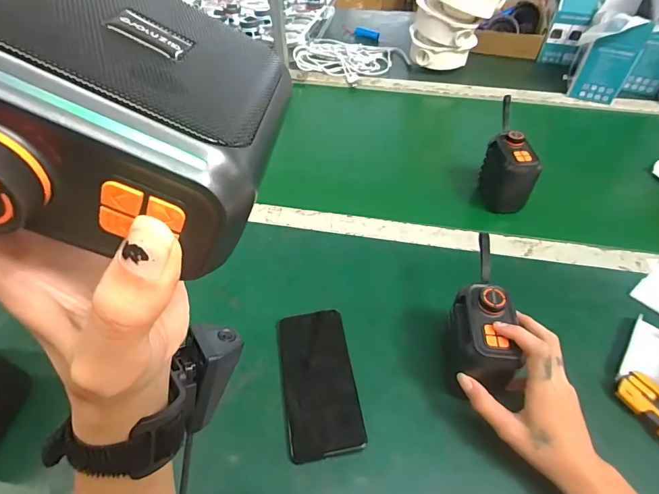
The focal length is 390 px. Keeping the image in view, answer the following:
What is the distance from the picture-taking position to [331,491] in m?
0.351

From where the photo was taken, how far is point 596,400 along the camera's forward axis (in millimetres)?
405

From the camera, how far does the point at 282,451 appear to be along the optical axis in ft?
1.218

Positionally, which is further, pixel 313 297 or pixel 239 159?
pixel 313 297

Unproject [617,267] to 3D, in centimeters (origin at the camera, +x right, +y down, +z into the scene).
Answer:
(39.4, 2.8, 52.1)

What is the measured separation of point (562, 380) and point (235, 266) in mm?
381

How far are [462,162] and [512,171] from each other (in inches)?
16.89

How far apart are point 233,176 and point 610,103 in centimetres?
96.2

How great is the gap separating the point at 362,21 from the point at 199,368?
1.220m

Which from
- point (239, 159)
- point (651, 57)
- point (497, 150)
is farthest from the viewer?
point (651, 57)

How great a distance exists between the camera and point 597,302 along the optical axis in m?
0.471

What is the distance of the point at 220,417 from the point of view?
1.293ft

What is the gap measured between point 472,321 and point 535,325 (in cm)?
6.1

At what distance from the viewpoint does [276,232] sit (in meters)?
0.566

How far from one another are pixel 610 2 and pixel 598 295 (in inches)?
26.33

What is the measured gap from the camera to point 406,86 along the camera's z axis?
0.853 metres

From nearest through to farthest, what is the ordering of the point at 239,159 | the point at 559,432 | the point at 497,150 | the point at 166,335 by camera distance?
the point at 239,159 → the point at 166,335 → the point at 559,432 → the point at 497,150

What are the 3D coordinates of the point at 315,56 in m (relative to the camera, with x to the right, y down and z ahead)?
(-0.033, -0.454, 0.927)

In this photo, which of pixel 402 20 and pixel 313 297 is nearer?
pixel 313 297

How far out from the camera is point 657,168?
665 mm

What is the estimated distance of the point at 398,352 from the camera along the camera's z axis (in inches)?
17.01

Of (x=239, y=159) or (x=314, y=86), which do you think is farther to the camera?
(x=314, y=86)

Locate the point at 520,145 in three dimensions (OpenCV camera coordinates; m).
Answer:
(0.278, -0.147, 0.557)
